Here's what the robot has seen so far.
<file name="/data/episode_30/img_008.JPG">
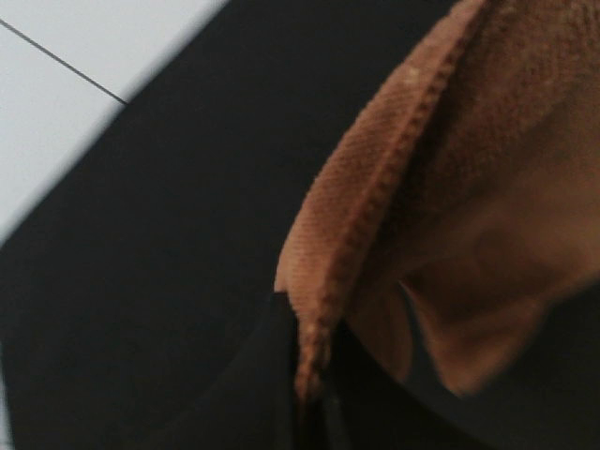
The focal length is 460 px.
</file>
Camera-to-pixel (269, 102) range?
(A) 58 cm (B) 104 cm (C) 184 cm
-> (A) 58 cm
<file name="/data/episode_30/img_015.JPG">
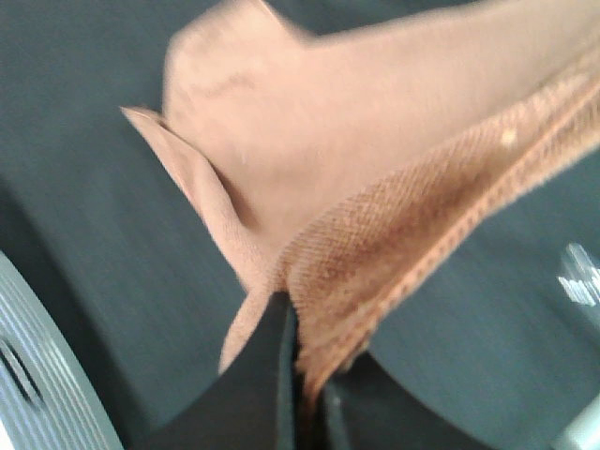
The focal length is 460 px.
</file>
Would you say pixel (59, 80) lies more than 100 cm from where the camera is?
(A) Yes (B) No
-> (B) No
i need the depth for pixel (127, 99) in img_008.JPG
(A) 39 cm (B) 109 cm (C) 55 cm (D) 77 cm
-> (D) 77 cm
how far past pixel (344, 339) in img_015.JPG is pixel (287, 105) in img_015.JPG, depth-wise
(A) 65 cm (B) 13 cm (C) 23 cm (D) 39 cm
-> (D) 39 cm
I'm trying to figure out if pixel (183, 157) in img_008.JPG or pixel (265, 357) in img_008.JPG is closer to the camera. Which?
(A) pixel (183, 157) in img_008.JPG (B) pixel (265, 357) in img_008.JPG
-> (B) pixel (265, 357) in img_008.JPG
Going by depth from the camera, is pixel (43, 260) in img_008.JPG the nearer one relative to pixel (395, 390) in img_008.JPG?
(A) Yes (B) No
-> (B) No
